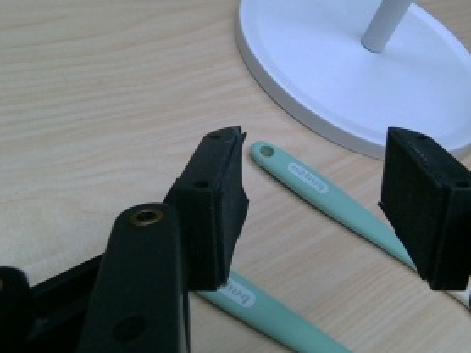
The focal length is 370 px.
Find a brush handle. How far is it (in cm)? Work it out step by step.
Position in the image: (238, 297)
Edge pixels: (273, 336), (290, 309)
Size in the image = √((290 − 273)² + (336 − 309)²) = 32 px
Physical size ≈ 1.2 cm
Distance = focal length × physical size ÷ size in the image = 370 × 1.2 ÷ 32 = 13.9 cm
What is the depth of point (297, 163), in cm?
19.7
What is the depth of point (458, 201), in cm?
7.8
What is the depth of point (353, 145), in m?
0.224
